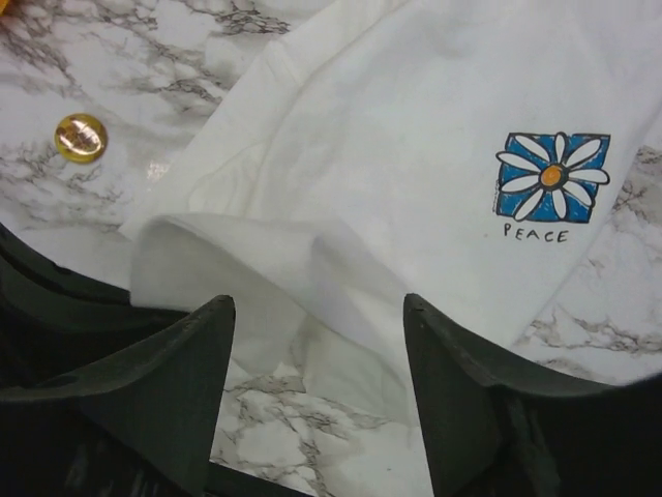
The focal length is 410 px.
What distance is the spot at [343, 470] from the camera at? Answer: ~0.341 meters
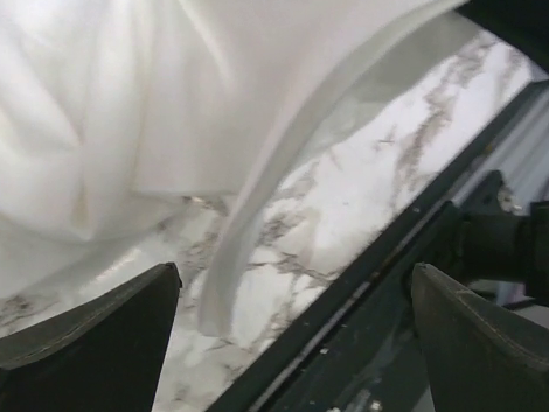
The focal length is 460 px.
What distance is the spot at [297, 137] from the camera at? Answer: ~0.122 meters
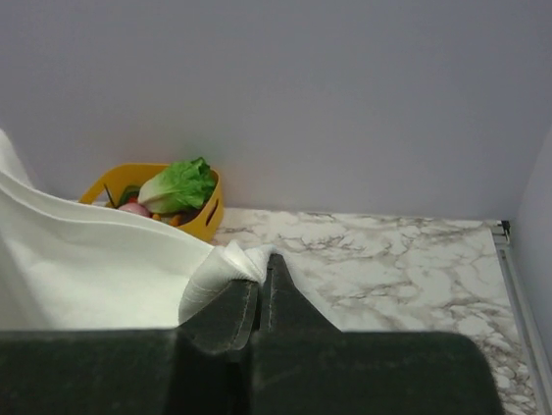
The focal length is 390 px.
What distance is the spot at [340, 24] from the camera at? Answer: ~0.641 meters
